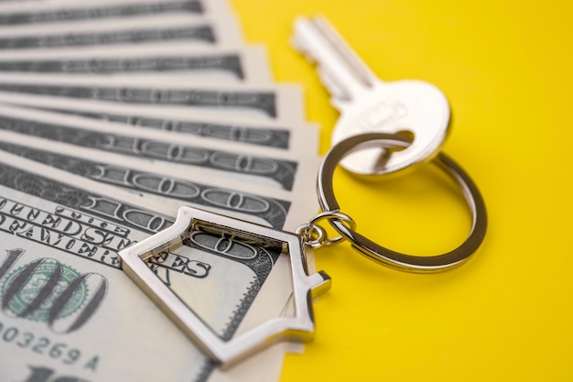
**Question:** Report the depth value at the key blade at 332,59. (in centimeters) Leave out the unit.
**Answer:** 17.1

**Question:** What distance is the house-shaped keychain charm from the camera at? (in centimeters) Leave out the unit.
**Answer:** 12.5

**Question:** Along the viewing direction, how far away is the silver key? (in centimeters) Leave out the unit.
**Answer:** 16.1

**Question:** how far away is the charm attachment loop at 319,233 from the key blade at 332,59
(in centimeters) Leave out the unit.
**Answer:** 4.8

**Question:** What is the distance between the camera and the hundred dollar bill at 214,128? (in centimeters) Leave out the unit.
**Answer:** 16.3

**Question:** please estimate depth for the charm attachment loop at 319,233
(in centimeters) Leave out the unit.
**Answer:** 13.7

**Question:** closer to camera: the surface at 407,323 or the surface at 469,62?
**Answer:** surface at 407,323

